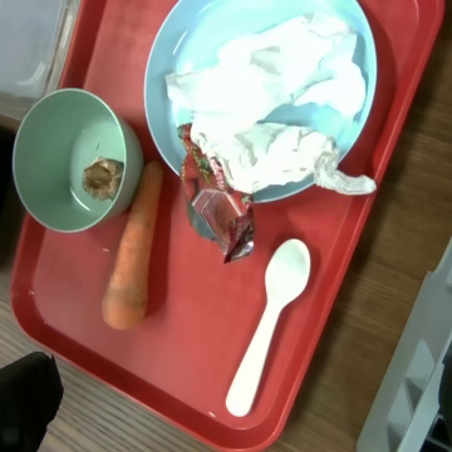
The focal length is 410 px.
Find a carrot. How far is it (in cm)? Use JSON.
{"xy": [127, 290], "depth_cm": 33.8}
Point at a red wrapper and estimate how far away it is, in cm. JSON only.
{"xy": [216, 212], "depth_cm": 30.4}
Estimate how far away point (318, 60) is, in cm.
28.3
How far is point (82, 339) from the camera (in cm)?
39.9
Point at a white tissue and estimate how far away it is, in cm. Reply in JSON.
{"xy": [285, 64], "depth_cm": 28.2}
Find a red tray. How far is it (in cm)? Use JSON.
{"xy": [168, 363], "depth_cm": 36.6}
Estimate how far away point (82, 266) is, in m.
0.394
